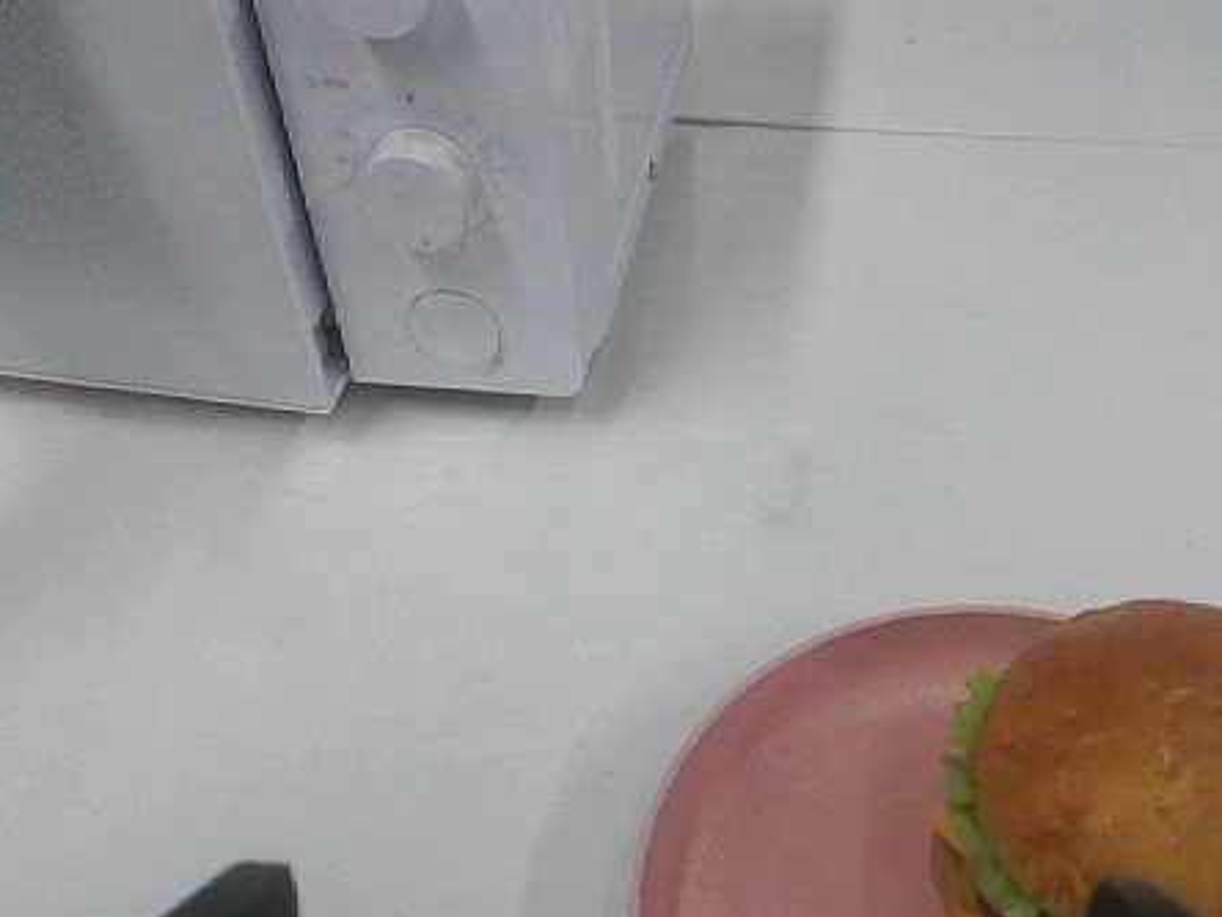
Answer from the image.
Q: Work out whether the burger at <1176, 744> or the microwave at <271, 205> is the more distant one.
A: The microwave is further away.
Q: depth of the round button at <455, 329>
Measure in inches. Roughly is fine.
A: 20 inches, roughly.
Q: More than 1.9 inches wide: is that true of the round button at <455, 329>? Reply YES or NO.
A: NO.
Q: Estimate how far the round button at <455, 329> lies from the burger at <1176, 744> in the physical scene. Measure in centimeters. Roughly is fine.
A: ~32 centimeters
